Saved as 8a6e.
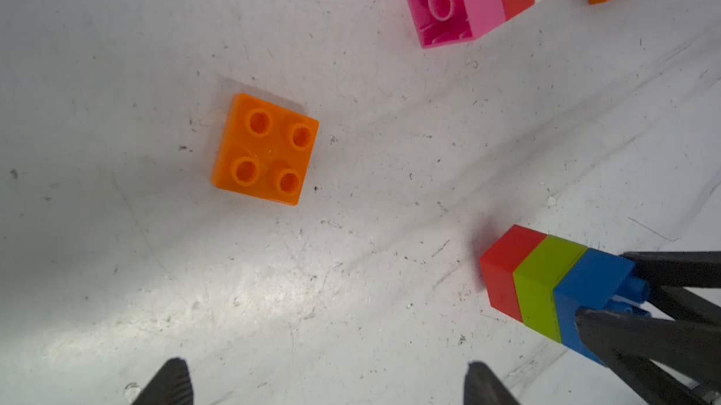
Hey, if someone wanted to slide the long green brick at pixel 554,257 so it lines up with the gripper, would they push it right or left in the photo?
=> Left.
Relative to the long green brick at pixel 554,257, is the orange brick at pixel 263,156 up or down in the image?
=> Up.
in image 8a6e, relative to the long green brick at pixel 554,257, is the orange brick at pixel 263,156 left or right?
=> Left.
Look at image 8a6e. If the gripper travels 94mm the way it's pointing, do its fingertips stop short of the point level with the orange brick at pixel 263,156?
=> No.
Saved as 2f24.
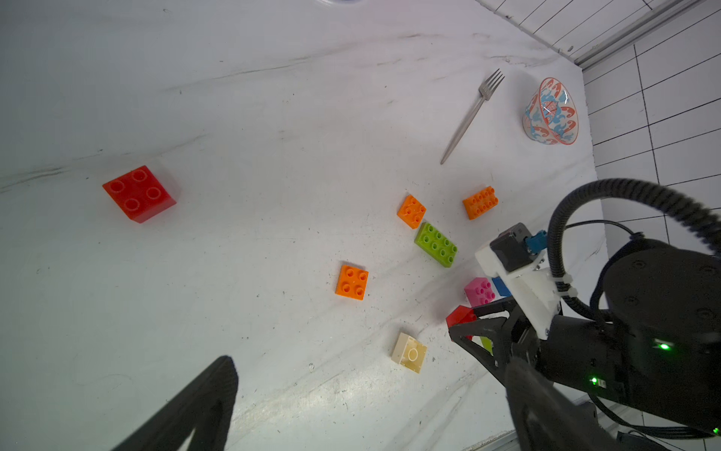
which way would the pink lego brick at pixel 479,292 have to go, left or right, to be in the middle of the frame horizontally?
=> Left.
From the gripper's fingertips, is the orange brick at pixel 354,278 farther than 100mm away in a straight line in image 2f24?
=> Yes.
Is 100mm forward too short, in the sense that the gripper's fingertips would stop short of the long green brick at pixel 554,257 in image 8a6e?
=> No.
